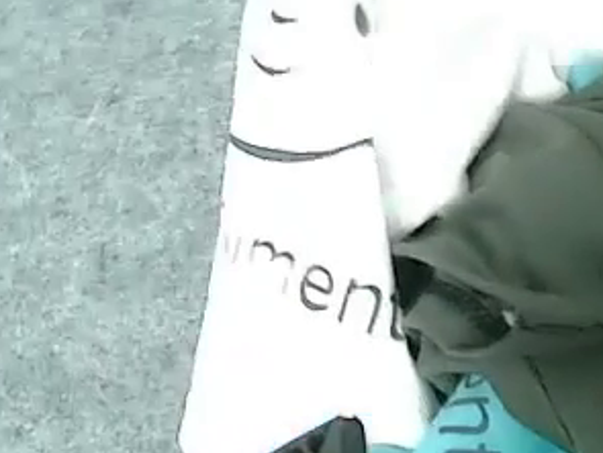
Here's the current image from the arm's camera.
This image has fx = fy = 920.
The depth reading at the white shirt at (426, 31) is 289 millimetres.
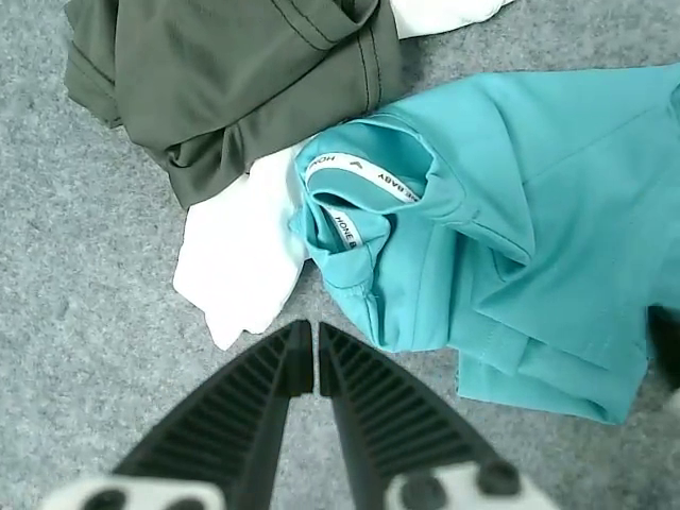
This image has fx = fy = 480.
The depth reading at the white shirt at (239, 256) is 238 millimetres.
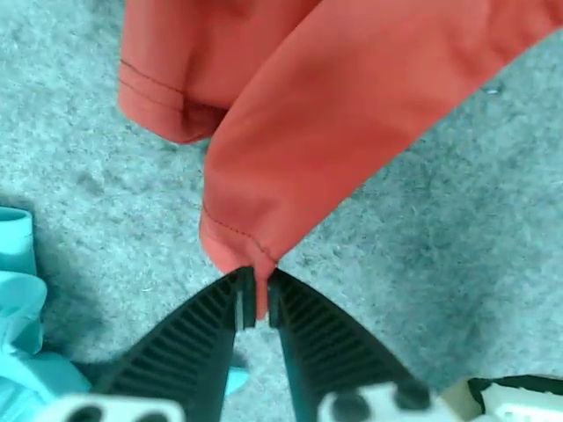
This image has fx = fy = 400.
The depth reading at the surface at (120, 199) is 195 millimetres.
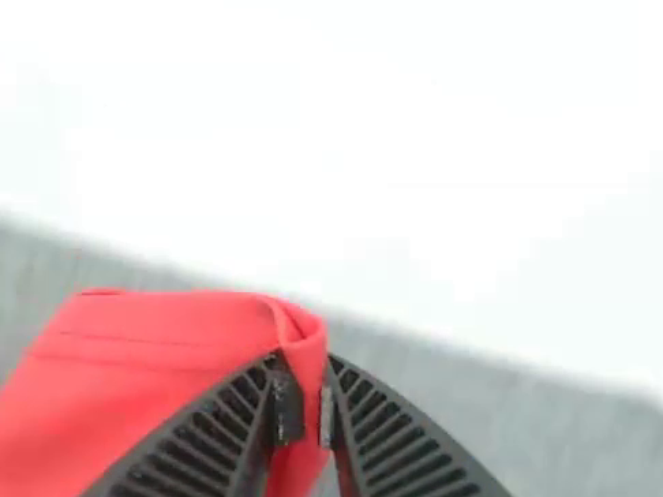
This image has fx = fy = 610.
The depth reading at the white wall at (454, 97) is 400 millimetres.
